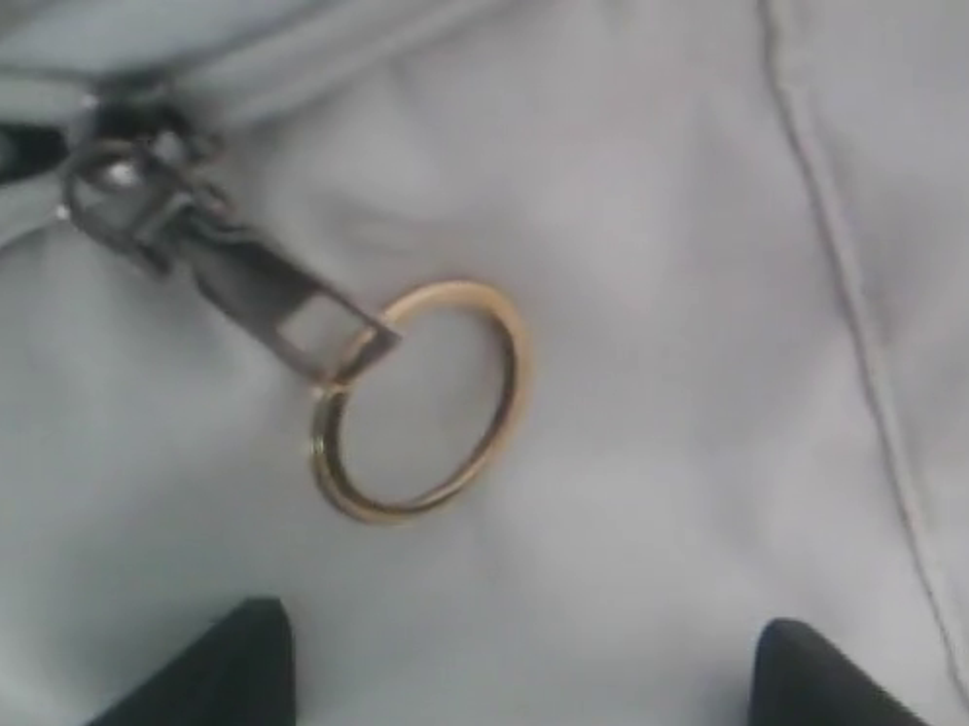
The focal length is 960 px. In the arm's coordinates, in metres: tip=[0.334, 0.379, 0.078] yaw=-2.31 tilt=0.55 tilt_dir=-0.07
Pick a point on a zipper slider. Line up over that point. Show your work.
Zipper slider: pixel (137, 193)
Going straight down, the gripper lands at: (550, 666)
Error right in the picture ≈ -0.032 m
Error up in the picture ≈ 0.055 m
Picture right, in the arm's axes = (cos(yaw), sin(yaw)) = (cos(-2.31), sin(-2.31)) = (-0.674, -0.739)
Picture up, in the arm's axes = (-sin(yaw), cos(yaw)) = (0.739, -0.674)
Move = error right * picture right + error up * picture up = -0.032 * (-0.674, -0.739) + 0.055 * (0.739, -0.674) = (0.062, -0.013) m
Goal = tip + move = (0.334, 0.379) + (0.062, -0.013) = (0.396, 0.366) m
Distance to move = sqrt(0.062^2 + (-0.013)^2) = 0.063 m
Lined up already (within 0.02 m)? 0.063 >= 0.02, so no
